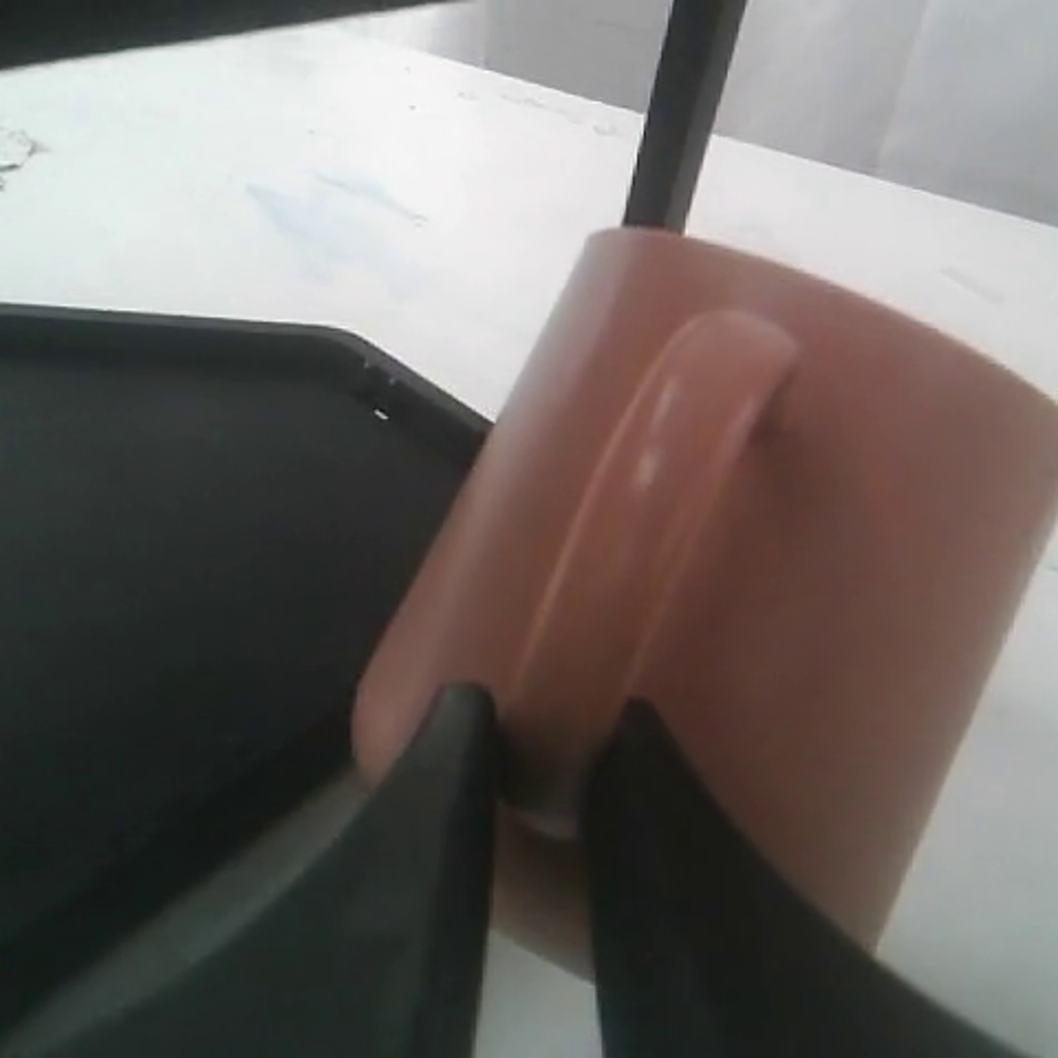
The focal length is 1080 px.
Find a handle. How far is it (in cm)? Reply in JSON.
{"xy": [717, 380], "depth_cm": 10.8}
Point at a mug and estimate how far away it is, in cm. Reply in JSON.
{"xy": [757, 508], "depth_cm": 11.6}
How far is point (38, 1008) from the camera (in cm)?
19.5
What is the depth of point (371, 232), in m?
0.450
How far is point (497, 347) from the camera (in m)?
0.395
